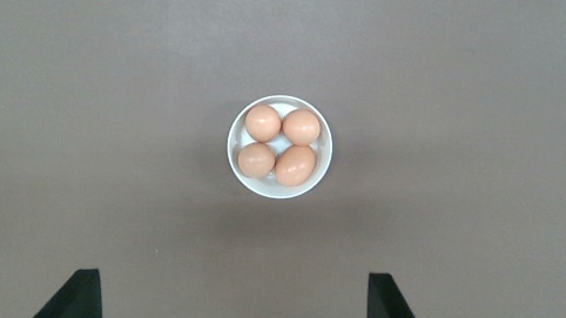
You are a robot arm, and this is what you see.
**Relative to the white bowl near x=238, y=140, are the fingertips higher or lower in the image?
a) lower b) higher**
a)

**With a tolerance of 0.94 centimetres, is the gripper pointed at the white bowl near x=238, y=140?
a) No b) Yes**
a)

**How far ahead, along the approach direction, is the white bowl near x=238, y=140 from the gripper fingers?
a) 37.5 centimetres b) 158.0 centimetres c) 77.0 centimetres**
a)

